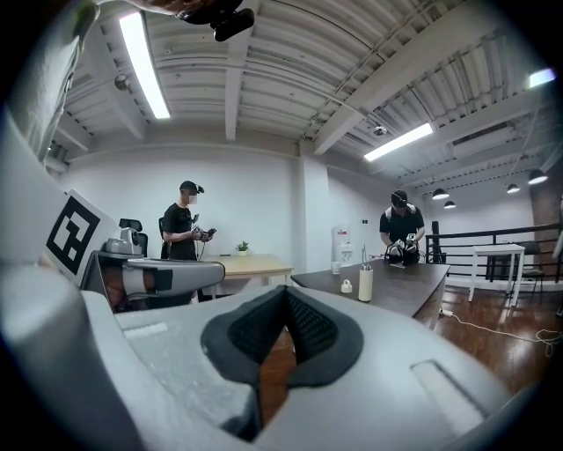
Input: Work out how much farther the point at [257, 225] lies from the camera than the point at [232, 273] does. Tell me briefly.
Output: That's about 1.05 m.
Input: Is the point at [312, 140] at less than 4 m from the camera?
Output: yes
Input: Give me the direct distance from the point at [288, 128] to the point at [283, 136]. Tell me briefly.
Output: About 0.24 m, straight-line.
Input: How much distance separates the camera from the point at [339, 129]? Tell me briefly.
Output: I'd say 1.61 m.
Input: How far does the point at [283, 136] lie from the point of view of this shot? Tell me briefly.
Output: 2.26 m or so.
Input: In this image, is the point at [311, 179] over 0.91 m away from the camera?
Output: yes
